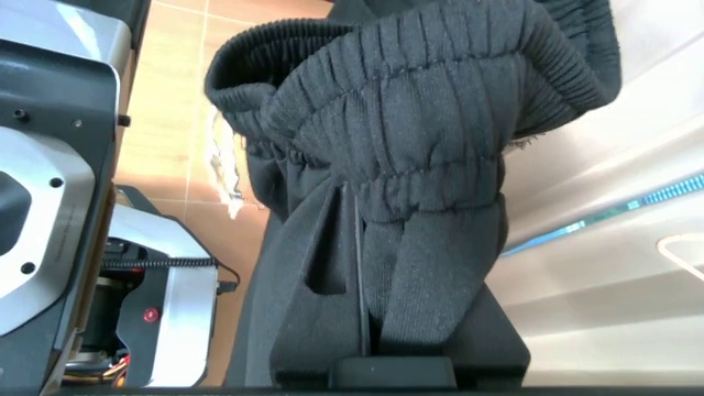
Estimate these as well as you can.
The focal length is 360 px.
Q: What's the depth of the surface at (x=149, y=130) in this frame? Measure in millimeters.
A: About 1127 millimeters.
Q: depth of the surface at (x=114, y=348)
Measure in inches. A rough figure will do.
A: About 30 inches.
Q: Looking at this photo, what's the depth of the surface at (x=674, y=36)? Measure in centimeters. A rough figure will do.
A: About 59 centimeters.
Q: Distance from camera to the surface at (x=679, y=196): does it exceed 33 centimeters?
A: Yes.
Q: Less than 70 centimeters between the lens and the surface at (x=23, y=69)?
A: Yes.
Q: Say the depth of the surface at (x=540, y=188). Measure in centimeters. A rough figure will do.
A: About 86 centimeters.
